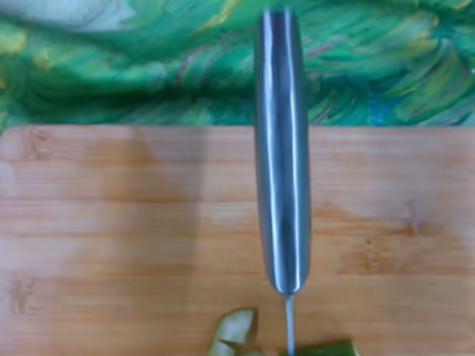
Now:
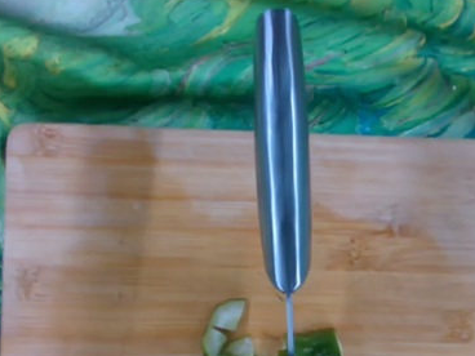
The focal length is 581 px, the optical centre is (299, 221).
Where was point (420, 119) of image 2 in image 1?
[437, 108]
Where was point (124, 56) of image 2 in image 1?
[117, 50]
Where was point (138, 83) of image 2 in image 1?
[132, 77]
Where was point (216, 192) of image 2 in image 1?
[218, 193]
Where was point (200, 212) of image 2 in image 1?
[202, 214]
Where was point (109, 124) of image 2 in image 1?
[104, 125]
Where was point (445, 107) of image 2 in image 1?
[465, 94]
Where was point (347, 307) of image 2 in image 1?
[365, 315]
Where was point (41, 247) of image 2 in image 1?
[35, 256]
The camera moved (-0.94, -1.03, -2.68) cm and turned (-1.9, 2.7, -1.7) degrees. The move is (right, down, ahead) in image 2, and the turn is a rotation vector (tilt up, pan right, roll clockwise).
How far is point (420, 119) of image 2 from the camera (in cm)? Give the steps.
Match in image 1: (437, 108)
Lens distortion: small
Corrected for the turn = (437, 108) rotated by (1.9, -2.7, 1.7) degrees = (413, 93)
Shift in y = 93 - 119 = -26 px
Pixels from centre = 93 - 221 = -128 px
Depth = (focal length * move down - pixels from centre * move ahead) / shift = (581 * (-1.03) - (-128) * (-2.68)) / (-26) = (-598.43 - 343.04) / (-26) = -941.47 / (-26) = 36.2 cm
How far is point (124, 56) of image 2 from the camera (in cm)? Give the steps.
Match in image 1: (117, 50)
Lens distortion: small
Corrected for the turn = (117, 50) rotated by (1.9, -2.7, 1.7) degrees = (90, 20)
Shift in y = 20 - 56 = -36 px
Pixels from centre = 20 - 221 = -201 px
Depth = (focal length * move down - pixels from centre * move ahead) / shift = (581 * (-1.03) - (-201) * (-2.68)) / (-36) = (-598.43 - 538.68) / (-36) = -1137.11 / (-36) = 31.6 cm
